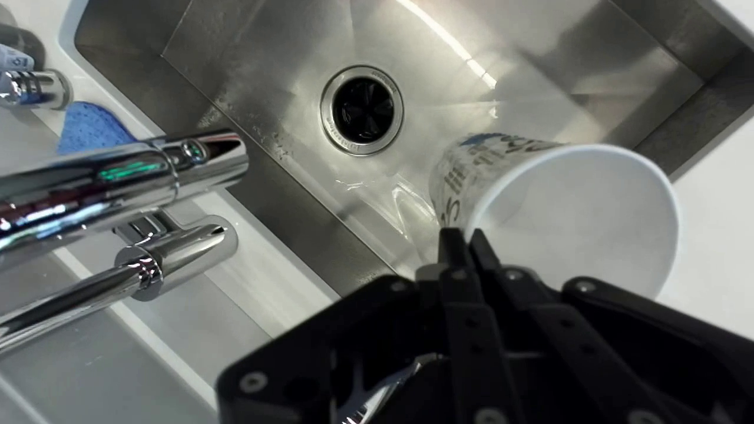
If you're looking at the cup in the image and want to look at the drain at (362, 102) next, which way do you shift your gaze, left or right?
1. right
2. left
2. left
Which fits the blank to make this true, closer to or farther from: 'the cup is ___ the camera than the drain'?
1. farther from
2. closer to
2. closer to
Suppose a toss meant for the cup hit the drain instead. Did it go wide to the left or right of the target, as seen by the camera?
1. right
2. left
2. left
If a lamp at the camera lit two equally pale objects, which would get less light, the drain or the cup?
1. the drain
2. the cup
1. the drain
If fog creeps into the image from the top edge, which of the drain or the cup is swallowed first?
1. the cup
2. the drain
2. the drain
